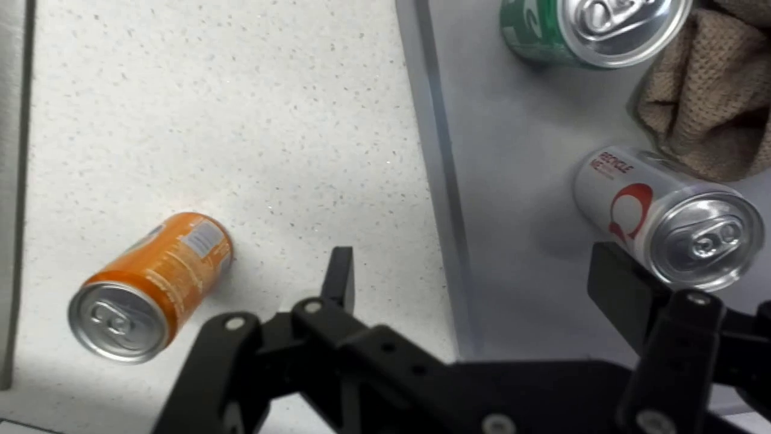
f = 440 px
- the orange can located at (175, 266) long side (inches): 4.4
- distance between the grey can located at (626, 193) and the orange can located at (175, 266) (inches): 10.4
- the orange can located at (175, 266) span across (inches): 2.2
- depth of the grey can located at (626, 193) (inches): 9.5
